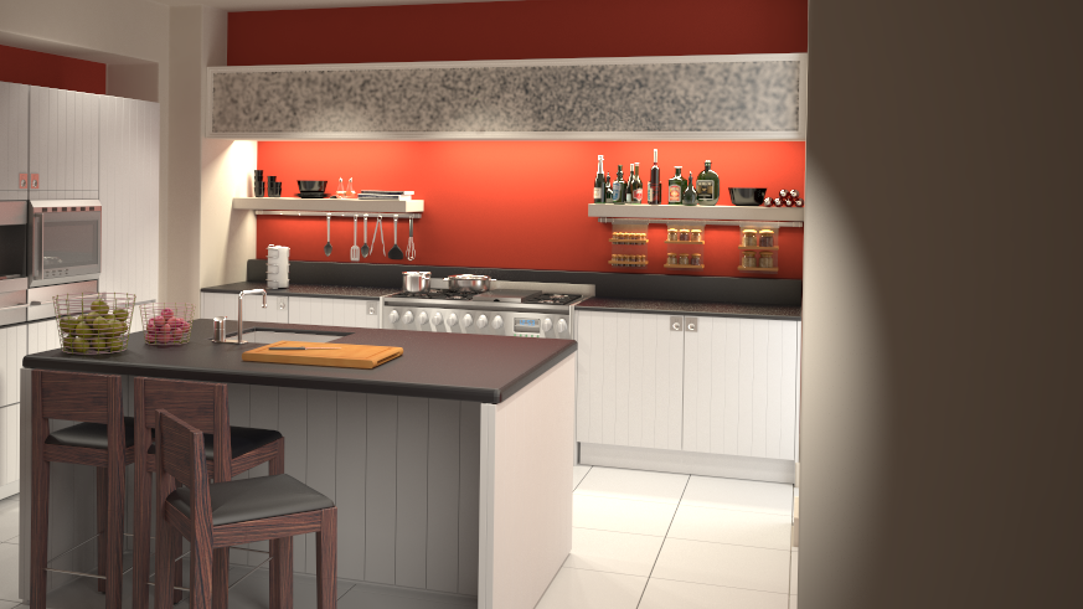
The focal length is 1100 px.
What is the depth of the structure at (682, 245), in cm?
742.4
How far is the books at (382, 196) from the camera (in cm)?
795.8
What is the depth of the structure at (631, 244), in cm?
754.0
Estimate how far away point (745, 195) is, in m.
7.167
